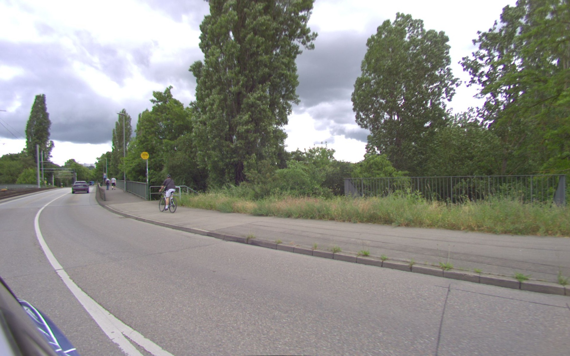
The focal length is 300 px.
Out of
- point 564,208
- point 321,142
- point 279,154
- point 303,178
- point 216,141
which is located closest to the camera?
point 564,208

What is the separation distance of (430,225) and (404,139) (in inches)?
935

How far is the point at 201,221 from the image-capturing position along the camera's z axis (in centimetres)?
1075

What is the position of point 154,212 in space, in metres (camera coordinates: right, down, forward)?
(-6.18, 1.68, 14.53)

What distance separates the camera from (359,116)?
34501mm

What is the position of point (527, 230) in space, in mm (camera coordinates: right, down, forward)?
(6082, 1280, 7299)

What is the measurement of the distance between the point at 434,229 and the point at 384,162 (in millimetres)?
14332

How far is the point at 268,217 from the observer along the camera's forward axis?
1092cm

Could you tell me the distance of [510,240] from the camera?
21.4ft

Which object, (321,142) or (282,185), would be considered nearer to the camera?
(282,185)

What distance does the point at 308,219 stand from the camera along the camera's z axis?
33.7 feet

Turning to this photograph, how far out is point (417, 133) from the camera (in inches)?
1177

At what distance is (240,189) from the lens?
657 inches

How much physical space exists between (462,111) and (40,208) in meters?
45.2

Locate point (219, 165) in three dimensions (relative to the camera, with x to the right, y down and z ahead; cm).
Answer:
(-409, -76, 1971)

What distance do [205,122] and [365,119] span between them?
69.7 ft

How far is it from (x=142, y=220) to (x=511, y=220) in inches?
496

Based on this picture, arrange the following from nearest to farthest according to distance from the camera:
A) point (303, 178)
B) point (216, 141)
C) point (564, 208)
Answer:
point (564, 208), point (303, 178), point (216, 141)

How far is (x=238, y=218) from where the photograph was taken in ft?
36.3

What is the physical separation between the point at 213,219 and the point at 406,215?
674 centimetres

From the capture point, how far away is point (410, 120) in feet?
95.4

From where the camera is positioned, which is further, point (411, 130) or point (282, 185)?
point (411, 130)

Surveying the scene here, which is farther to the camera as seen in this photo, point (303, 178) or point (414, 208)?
point (303, 178)
